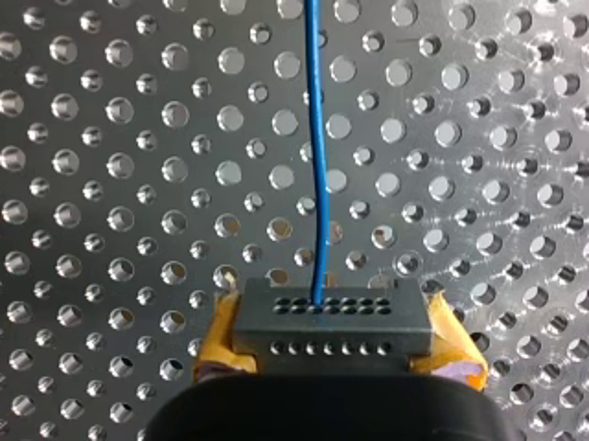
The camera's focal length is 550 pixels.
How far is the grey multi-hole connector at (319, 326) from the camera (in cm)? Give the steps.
Physical span ~ 3.9 cm
Endpoints: (234, 326), (431, 328)
Span in pixels = sqrt((431 - 234)**2 + (328 - 326)**2) = 197 px
Distance from the camera = focal length * physical span / span in pixels = 550 * 3.9 / 197 = 10.9 cm
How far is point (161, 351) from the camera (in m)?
0.221
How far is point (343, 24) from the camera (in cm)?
19.7
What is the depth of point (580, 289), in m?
0.215
